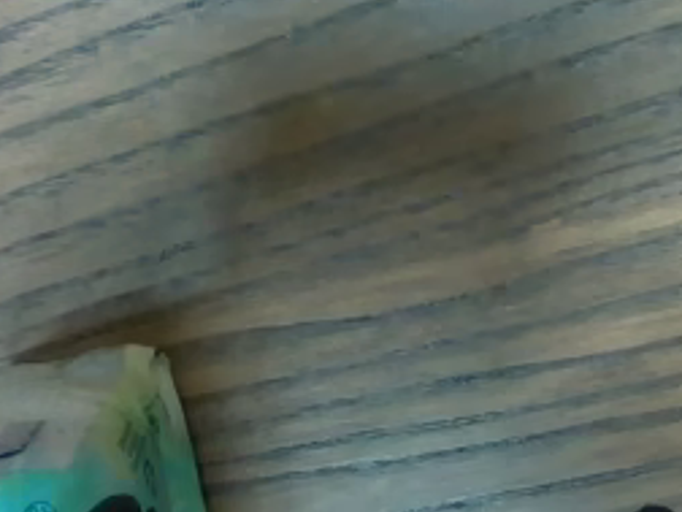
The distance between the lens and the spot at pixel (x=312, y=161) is 14.0 centimeters.
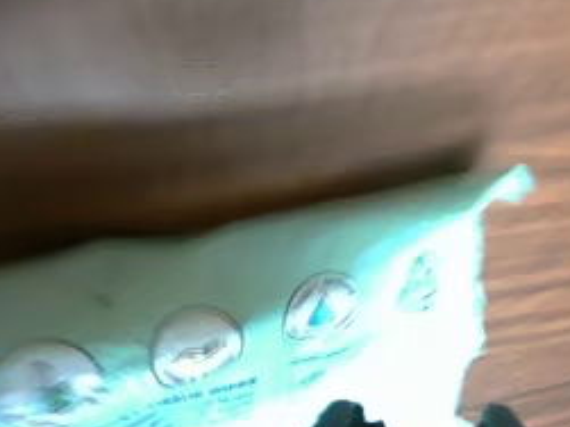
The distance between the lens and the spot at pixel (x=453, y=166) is 13.6 centimeters.
